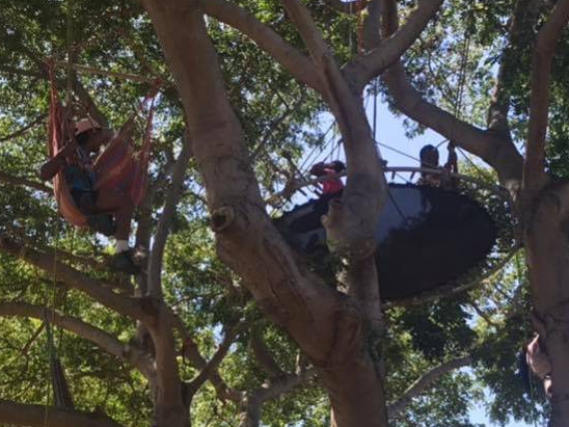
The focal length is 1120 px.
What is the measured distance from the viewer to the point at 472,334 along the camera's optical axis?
326 inches

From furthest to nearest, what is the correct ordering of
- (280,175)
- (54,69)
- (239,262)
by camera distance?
(280,175)
(54,69)
(239,262)

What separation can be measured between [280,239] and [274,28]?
12.4 feet

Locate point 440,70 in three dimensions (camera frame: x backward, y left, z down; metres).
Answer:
(-9.81, -1.37, -1.25)

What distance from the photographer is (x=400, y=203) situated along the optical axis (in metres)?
6.83

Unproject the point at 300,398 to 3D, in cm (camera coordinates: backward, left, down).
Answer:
(-1014, -15, 168)

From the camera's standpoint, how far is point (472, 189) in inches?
328

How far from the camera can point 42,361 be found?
9.31 m

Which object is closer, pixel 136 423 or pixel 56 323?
pixel 56 323

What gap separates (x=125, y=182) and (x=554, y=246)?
2.60 metres

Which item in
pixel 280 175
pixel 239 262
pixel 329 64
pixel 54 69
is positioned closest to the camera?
pixel 239 262

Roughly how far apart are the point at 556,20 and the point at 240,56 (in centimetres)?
287

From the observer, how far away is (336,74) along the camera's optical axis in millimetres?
5842

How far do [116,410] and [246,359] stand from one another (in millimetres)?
1405

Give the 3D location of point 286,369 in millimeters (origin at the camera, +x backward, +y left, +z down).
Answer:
(-9260, -13, 1291)

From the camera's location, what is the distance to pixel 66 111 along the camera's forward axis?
22.3 ft

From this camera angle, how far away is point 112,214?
6898 mm

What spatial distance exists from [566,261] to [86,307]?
16.0 feet

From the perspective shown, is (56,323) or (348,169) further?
(56,323)

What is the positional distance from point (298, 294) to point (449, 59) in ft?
18.5

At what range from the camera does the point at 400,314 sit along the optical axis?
26.9 ft

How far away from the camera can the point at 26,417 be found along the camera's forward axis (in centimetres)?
601

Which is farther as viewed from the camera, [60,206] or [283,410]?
[283,410]
